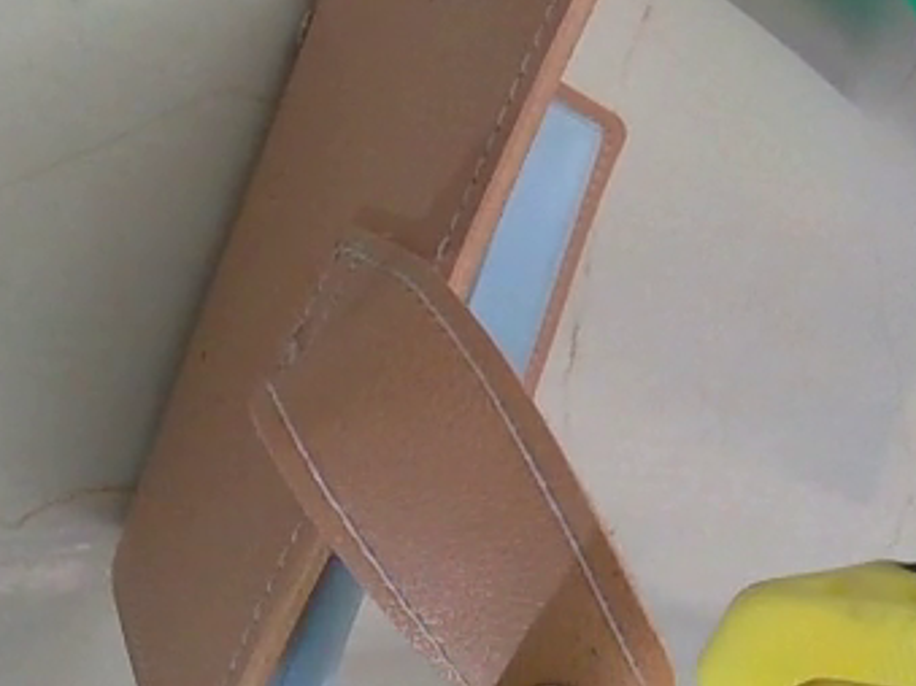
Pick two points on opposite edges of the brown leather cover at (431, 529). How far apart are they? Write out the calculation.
True span ≈ 1.9 cm
Edges: (360, 579), (554, 446)
Span in the image = √((554 − 360)² + (579 − 446)²) = 235 px
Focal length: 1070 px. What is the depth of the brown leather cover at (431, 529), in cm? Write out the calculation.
Distance from the camera = focal length × true span / span in the image = 1070 × 1.9 / 235 = 8.7 cm
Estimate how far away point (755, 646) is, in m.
0.132
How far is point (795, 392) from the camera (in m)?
0.334
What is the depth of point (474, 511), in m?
0.087
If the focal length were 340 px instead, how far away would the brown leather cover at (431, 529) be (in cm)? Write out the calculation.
Distance from the camera = focal length × true span / span in the image = 340 × 1.9 / 235 = 2.7 cm
